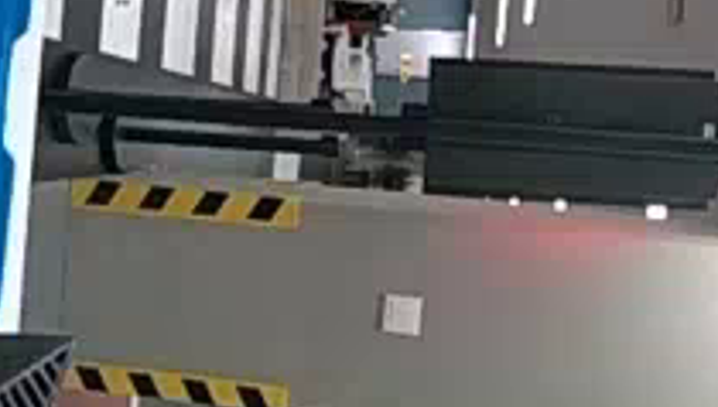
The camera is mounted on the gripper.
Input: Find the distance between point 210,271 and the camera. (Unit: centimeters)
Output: Depth: 253 cm.
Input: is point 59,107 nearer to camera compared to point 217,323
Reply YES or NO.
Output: YES
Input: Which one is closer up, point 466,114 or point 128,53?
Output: Point 466,114 is nearer the lens.
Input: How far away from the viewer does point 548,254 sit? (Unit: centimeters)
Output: Roughly 249 cm from the viewpoint.
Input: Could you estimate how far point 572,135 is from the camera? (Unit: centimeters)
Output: 170 cm.
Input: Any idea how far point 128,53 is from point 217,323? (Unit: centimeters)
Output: roughly 117 cm
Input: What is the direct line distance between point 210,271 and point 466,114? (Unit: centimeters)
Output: Best guess: 117 cm.
